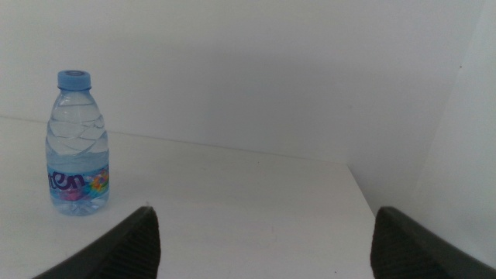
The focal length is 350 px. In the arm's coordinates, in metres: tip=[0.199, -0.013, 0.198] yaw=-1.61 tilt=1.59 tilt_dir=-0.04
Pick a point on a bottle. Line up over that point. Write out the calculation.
Bottle: at (76, 144)
Going straight down, the gripper lands: below the image
Offset right in the image ≈ -0.182 m
Offset up in the image ≈ 0.253 m
Image right, in the arm's axes = (cos(yaw), sin(yaw)) = (cos(-1.61), sin(-1.61)) = (-0.039, -0.999)
Image up, in the arm's axes = (-sin(yaw), cos(yaw)) = (0.999, -0.039)
Move = offset right * image right + offset up * image up = -0.182 * (-0.039, -0.999) + 0.253 * (0.999, -0.039) = (0.260, 0.172) m
Goal = tip + move = (0.199, -0.013) + (0.260, 0.172) = (0.459, 0.159) m
Length of the move = sqrt(0.260^2 + 0.172^2) = 0.312 m
Already lined up (within 0.02 m)? 0.312 >= 0.02, so no
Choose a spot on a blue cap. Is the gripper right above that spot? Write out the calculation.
Blue cap: at (74, 80)
Going straight down, the gripper lands: below the image
Offset right in the image ≈ -0.186 m
Offset up in the image ≈ 0.263 m
Image right, in the arm's axes = (cos(yaw), sin(yaw)) = (cos(-1.61), sin(-1.61)) = (-0.039, -0.999)
Image up, in the arm's axes = (-sin(yaw), cos(yaw)) = (0.999, -0.039)
Move = offset right * image right + offset up * image up = -0.186 * (-0.039, -0.999) + 0.263 * (0.999, -0.039) = (0.270, 0.176) m
Goal = tip + move = (0.199, -0.013) + (0.270, 0.176) = (0.469, 0.163) m
Length of the move = sqrt(0.270^2 + 0.176^2) = 0.322 m
Lined up (within 0.02 m)? 0.322 >= 0.02, so no
